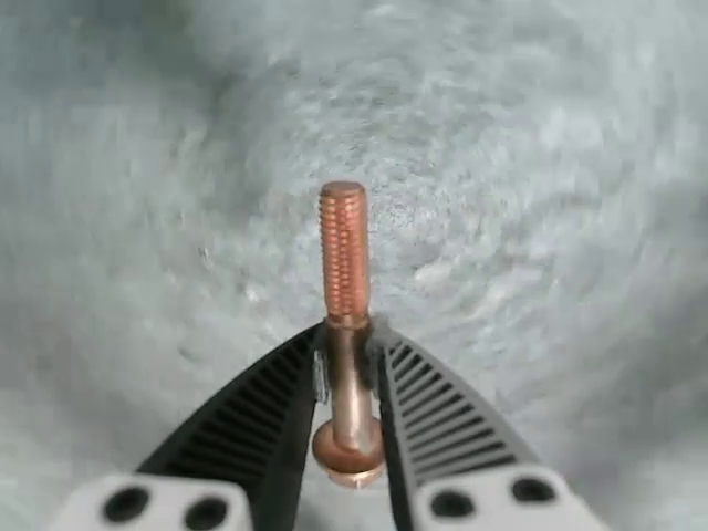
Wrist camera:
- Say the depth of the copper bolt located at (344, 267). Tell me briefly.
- About 11.9 centimeters from the camera.
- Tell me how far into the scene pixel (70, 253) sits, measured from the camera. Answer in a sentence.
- Pixel (70, 253) sits about 19.4 centimeters away.
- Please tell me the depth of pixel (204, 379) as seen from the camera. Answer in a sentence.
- Pixel (204, 379) sits about 21.0 centimeters away.
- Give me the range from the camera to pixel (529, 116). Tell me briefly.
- Depth: 17.6 centimeters.
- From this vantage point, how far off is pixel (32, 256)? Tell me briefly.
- Around 19.4 centimeters.
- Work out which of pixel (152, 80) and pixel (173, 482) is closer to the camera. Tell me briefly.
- Pixel (173, 482), by the look of it.
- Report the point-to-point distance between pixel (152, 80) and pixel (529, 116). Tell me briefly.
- About 13.2 centimeters, straight-line.
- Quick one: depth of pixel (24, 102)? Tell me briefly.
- Somewhere near 17.8 centimeters.
